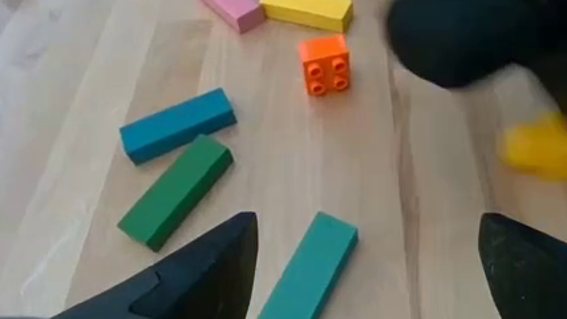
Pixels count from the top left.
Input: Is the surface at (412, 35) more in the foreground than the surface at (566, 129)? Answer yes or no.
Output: Yes
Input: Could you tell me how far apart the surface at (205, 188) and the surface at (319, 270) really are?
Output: ~91 mm
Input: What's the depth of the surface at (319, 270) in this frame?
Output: ~218 mm
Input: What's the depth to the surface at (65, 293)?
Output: ~250 mm
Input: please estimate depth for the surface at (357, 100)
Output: ~293 mm
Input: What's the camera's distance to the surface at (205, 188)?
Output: ~268 mm
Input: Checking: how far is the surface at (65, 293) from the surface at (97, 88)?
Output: ~157 mm
